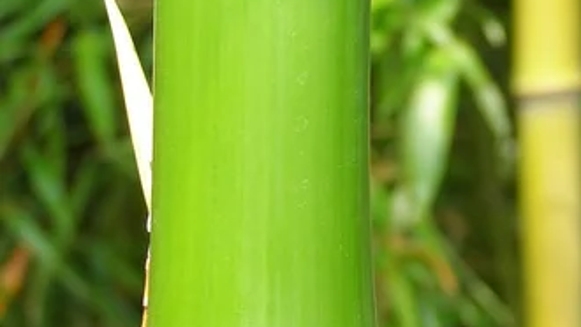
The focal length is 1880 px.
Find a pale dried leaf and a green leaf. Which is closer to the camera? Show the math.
Pale dried leaf: pixel (131, 79), depth ≈ 51.7 cm
Green leaf: pixel (426, 136), depth ≈ 80.3 cm
Depths: 51.7 < 80.3
Closer: pale dried leaf
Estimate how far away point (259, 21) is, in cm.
47.3
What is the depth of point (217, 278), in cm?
48.2
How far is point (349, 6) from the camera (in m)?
0.482
